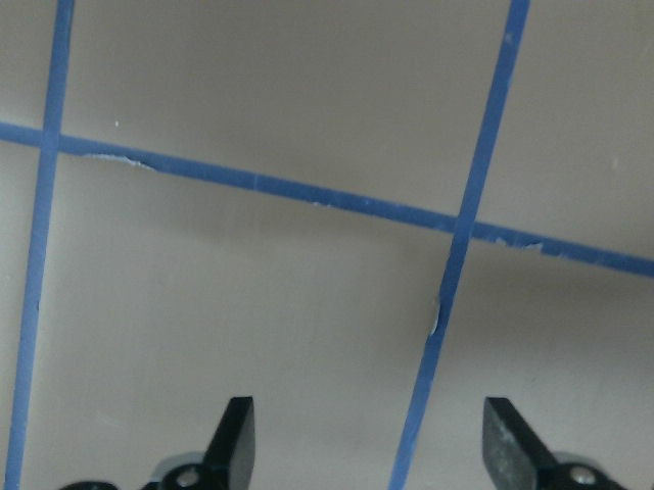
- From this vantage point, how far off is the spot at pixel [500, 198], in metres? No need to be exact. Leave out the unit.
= 0.29
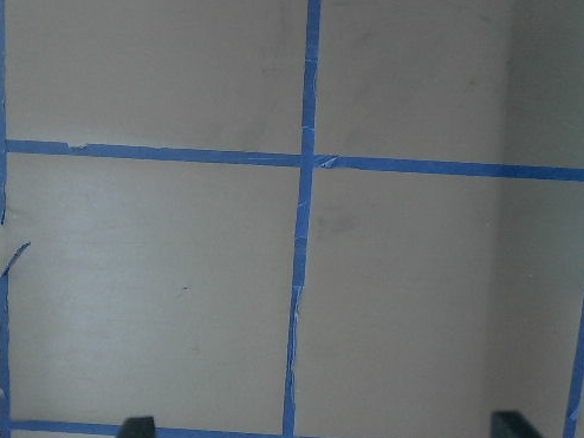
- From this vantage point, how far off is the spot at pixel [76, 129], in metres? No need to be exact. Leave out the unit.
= 0.43
